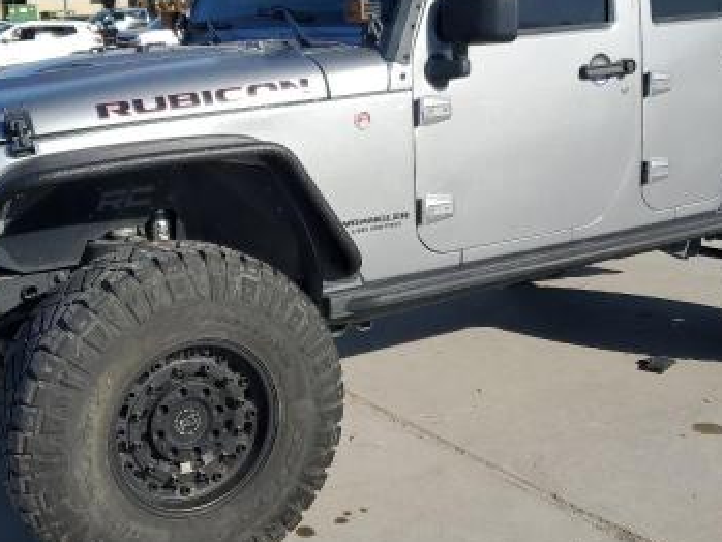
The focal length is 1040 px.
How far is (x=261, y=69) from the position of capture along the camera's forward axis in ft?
10.7

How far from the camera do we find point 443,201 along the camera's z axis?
365cm

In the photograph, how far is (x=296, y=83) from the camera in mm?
3277

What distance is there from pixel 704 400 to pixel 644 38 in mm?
1532

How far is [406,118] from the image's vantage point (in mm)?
3485

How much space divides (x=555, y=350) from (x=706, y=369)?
0.71 m

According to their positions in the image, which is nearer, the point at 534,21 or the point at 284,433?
the point at 284,433

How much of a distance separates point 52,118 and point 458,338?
2.91 m

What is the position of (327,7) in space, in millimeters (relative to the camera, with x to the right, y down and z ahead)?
(-123, -980, 3838)

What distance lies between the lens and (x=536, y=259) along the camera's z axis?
3919 mm

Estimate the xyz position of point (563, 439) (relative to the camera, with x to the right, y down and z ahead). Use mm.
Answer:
(785, 653, 4080)

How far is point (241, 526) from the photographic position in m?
3.14

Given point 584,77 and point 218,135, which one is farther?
point 584,77

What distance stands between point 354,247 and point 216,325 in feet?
2.06

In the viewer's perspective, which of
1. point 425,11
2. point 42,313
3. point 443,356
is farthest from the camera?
point 443,356

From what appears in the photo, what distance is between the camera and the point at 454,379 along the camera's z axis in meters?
4.78

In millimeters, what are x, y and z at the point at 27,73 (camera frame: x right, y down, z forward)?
(-1136, -674, 3509)

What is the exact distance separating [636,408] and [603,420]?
20 centimetres

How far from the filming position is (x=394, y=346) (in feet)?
17.3

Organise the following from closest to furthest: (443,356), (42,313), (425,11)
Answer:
(42,313)
(425,11)
(443,356)

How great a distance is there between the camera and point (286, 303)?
317 cm

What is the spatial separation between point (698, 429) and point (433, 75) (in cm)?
179
